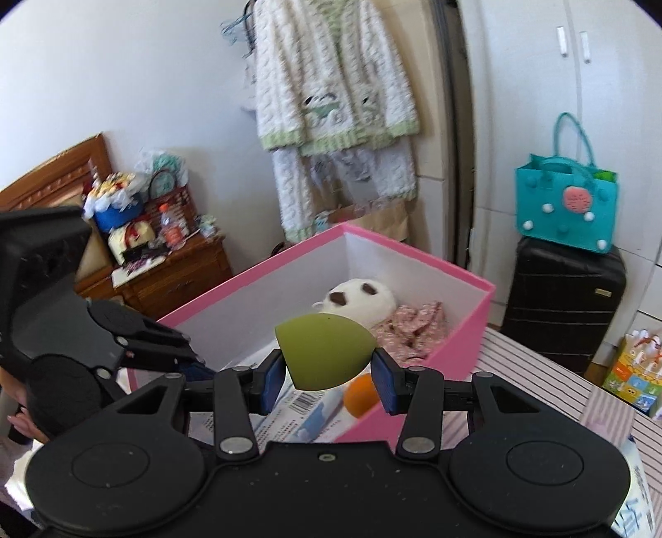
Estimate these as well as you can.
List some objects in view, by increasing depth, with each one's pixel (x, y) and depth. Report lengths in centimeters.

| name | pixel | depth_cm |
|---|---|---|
| white plastic package | [299, 416] | 25.9 |
| orange ball | [361, 395] | 26.5 |
| white plush toy | [368, 303] | 32.0 |
| pink storage box | [226, 325] | 32.0 |
| colorful gift bag | [564, 200] | 58.0 |
| black suitcase | [563, 301] | 66.4 |
| white knit cardigan | [332, 76] | 79.0 |
| plastic bottle | [171, 230] | 102.9 |
| wooden nightstand | [190, 271] | 106.4 |

